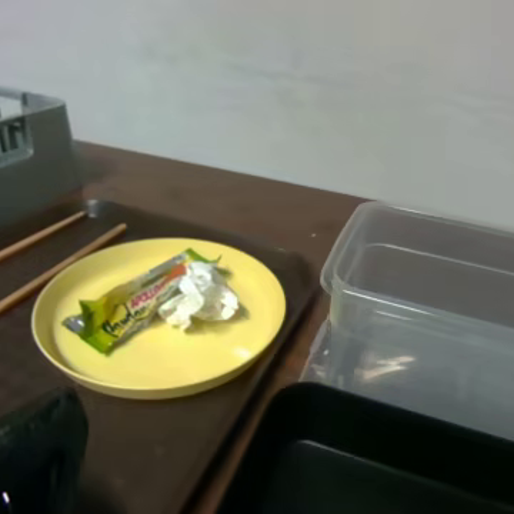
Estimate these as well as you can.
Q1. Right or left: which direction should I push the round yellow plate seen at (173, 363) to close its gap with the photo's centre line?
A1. Right.

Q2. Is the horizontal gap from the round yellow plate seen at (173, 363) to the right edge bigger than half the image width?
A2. Yes.

